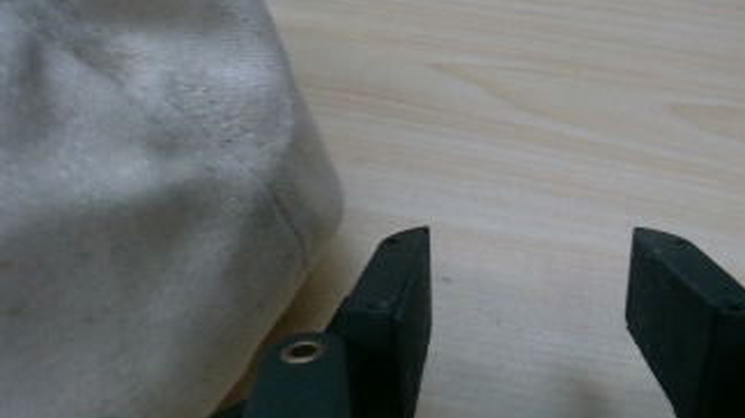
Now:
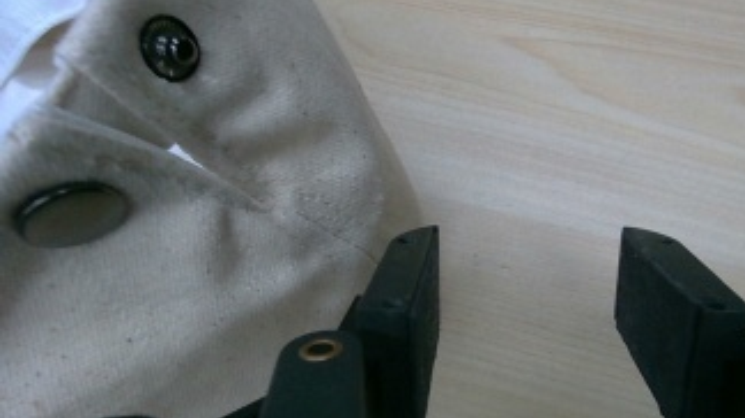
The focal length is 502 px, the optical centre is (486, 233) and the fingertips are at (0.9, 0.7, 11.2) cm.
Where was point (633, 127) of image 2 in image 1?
[574, 138]
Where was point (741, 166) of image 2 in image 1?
[688, 169]
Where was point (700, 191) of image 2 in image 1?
[653, 194]
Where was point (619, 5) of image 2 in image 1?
[542, 39]
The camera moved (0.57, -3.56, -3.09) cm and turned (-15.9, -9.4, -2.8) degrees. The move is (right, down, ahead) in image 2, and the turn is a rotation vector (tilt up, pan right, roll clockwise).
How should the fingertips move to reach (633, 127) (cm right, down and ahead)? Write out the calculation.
Same point in image 1: (574, 138)
Lens distortion: small
With the camera's turn undone = (574, 138) rotated by (15.9, 9.4, 2.8) degrees = (686, -20)
Parallax in y = -20 - 127 = -147 px
Pixels from centre = -20 - 233 = -253 px
Depth = (focal length × move down - pixels from centre × move ahead) / parallax = (502 × (-3.56) - (-253) × (-3.09)) / (-147) = (-1787.12 - 781.77) / (-147) = -2568.89 / (-147) = 17.5 cm
Right of the camera = (x - centre x) × depth / focal length = (633 - 486) × 17.5 / 502 = 5.1 cm
Down from the camera = (y - centre y) × depth / focal length = (127 - 233) × 17.5 / 502 = -3.7 cm
From the fingertips = (right, down, depth) - fingertips = (5.1, -3.7, 17.5) - (0.9, 0.7, 11.2) = (4.2, -4.4, 6.3) cm
If I closed now, would that point be between the fingertips? no
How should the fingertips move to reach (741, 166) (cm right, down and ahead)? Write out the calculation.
Same point in image 1: (688, 169)
Lens distortion: small
With the camera's turn undone = (688, 169) rotated by (15.9, 9.4, 2.8) degrees = (821, 19)
Parallax in y = 19 - 166 = -147 px
Pixels from centre = 19 - 233 = -214 px
Depth = (focal length × move down - pixels from centre × move ahead) / parallax = (502 × (-3.56) - (-214) × (-3.09)) / (-147) = (-1787.12 - 661.26) / (-147) = -2448.38 / (-147) = 16.7 cm
Right of the camera = (x - centre x) × depth / focal length = (741 - 486) × 16.7 / 502 = 8.5 cm
Down from the camera = (y - centre y) × depth / focal length = (166 - 233) × 16.7 / 502 = -2.2 cm
From the fingertips = (right, down, depth) - fingertips = (8.5, -2.2, 16.7) - (0.9, 0.7, 11.2) = (7.6, -2.9, 5.5) cm
If I closed now, would that point be between the fingertips? no
